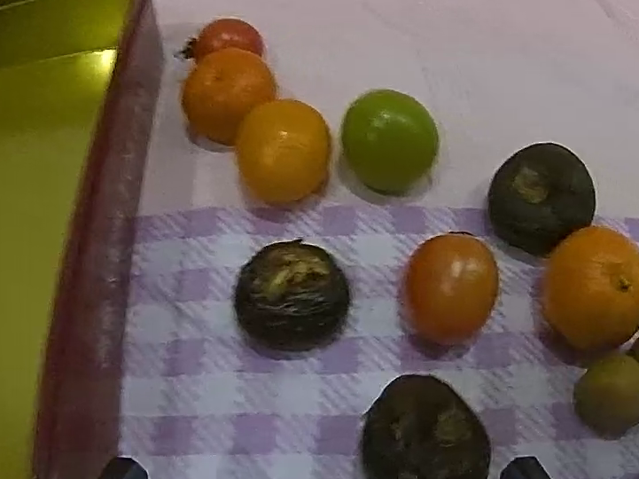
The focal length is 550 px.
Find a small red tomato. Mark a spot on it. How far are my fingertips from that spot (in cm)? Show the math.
Where the fingertips would meet: pixel (325, 463), depth ≈ 13.1 cm
Small red tomato: pixel (450, 278), depth ≈ 15.6 cm
Forward = object depth - fingertip depth = 15.6 - 13.1 = 2.5 cm
Right of the fingertips ≈ 3.6 cm
Down from the fingertips ≈ -4.7 cm
Distance = √(forward² + right² + down²) = √(2.5² + 3.6² + (-4.7)²) = 6.4 cm
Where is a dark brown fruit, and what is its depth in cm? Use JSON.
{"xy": [425, 451], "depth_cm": 13.5}
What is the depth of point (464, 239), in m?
0.161
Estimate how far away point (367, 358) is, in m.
0.174
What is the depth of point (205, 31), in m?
0.212
